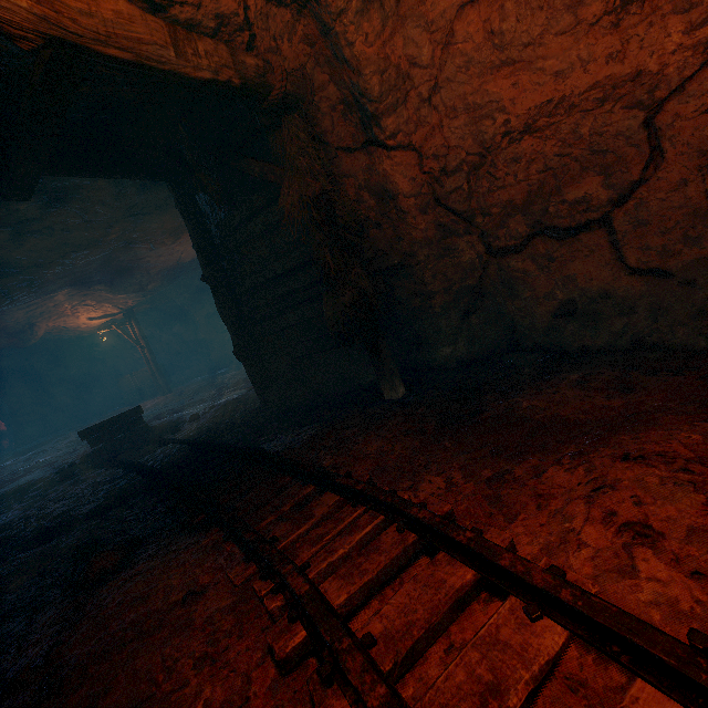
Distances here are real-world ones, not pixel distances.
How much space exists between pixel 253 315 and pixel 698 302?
5.74m

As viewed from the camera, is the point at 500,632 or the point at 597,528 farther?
the point at 597,528

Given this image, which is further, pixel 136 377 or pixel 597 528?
pixel 136 377

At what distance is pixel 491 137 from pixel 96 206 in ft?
25.2

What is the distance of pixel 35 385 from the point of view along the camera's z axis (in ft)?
70.9

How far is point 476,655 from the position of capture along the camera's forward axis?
1285 mm

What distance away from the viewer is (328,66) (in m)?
3.96

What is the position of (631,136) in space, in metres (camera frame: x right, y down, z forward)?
(2.38, -1.86, 3.04)

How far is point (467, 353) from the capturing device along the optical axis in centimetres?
490

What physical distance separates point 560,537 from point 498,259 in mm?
3298

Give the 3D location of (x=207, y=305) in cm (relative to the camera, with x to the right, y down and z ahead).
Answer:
(-880, -289, 2125)

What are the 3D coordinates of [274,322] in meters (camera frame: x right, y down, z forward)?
(-1.33, -0.53, 5.95)

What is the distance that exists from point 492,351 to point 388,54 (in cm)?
357

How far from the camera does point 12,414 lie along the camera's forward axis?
801 inches

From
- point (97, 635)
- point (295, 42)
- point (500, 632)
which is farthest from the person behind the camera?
point (295, 42)

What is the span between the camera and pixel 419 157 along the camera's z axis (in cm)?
397

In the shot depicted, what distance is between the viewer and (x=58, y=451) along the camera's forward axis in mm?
11805

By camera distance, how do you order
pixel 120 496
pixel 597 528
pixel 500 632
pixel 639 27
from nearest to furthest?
pixel 500 632 → pixel 597 528 → pixel 639 27 → pixel 120 496

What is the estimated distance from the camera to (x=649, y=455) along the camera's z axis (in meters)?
1.84

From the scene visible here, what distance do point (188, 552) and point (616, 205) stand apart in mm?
4711

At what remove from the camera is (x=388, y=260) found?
175 inches

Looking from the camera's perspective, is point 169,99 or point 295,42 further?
point 169,99

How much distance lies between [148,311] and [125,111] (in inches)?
825
